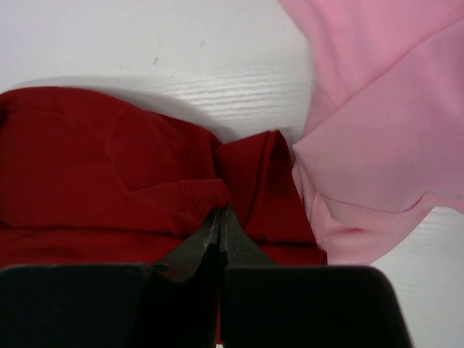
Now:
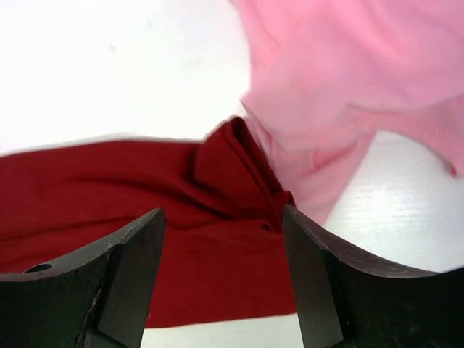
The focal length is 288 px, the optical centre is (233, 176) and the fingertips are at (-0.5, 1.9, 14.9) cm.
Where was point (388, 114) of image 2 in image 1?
[462, 203]
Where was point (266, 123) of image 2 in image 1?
[319, 182]
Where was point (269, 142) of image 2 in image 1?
[313, 194]
